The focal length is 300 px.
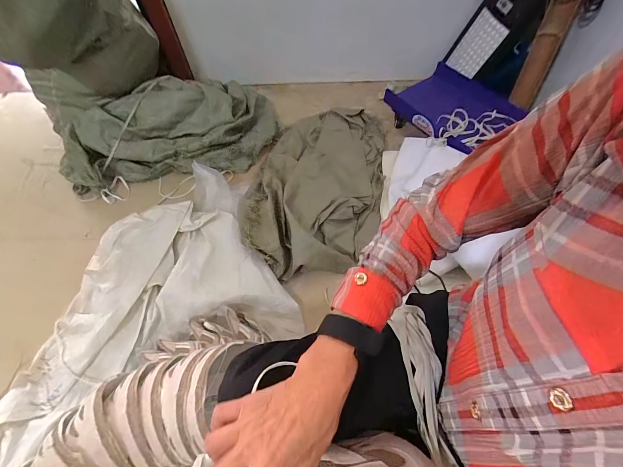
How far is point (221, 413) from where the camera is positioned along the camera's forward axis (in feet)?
0.910

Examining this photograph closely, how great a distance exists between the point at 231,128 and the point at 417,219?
89.9 centimetres

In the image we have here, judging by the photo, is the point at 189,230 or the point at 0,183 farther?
the point at 0,183

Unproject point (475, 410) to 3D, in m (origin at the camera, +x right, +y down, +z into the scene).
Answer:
(0.133, 0.144, 0.248)

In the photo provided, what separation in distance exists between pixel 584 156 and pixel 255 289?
2.326ft

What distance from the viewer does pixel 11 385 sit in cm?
73.0

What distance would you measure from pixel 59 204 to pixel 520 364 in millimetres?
1287

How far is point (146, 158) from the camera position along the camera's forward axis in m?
1.058

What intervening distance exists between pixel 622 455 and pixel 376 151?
1.039 m

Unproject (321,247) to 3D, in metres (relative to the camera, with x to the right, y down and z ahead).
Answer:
(0.025, 0.036, 0.801)

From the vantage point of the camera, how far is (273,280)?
2.689 feet

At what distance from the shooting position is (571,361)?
182 mm

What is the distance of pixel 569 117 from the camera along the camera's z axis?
0.637 feet

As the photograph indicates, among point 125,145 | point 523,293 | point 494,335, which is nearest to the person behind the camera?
point 523,293

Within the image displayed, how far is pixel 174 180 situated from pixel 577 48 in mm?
1492

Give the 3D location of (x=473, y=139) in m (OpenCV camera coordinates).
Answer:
(0.570, -0.329, 1.070)

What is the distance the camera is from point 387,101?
1.249 meters

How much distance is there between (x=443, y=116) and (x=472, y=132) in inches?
4.63

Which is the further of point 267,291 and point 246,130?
point 246,130

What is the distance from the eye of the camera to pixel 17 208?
1015mm

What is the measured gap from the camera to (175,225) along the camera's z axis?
0.922 meters

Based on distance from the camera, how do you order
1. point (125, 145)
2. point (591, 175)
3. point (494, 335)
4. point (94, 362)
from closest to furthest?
point (591, 175), point (494, 335), point (94, 362), point (125, 145)

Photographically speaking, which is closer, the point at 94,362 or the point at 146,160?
the point at 94,362
